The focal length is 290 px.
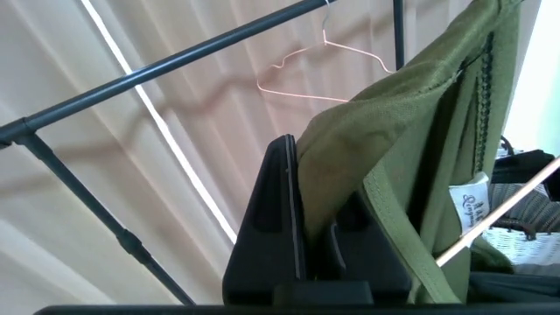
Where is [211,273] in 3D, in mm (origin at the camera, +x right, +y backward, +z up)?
(-252, -1084, -440)

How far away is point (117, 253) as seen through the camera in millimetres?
849

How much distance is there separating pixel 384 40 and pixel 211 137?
598 mm

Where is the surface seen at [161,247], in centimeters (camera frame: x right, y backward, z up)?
(-36.2, -88.9, -28.0)

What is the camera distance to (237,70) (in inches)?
28.53

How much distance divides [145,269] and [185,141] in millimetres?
501

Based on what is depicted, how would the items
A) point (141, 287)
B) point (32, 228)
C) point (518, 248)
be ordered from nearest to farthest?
point (32, 228) → point (518, 248) → point (141, 287)

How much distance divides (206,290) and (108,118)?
74.6cm

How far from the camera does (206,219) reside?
883 millimetres

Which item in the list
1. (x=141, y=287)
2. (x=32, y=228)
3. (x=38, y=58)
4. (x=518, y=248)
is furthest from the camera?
(x=141, y=287)

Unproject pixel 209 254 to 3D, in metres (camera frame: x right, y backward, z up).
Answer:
(-0.242, -1.015, -0.344)

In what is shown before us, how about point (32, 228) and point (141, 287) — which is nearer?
point (32, 228)

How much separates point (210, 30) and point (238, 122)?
243mm

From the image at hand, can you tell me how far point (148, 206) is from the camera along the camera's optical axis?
0.820 m

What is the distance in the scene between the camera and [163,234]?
0.882 metres

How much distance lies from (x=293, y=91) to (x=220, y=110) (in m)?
0.212

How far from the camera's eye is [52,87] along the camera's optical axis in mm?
581

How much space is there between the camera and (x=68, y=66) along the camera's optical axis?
579 millimetres

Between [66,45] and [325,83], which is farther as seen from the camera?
[325,83]

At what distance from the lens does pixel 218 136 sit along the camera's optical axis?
80.6 centimetres

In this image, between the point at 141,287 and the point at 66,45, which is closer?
the point at 66,45

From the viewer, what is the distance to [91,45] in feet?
1.854

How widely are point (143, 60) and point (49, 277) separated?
669mm
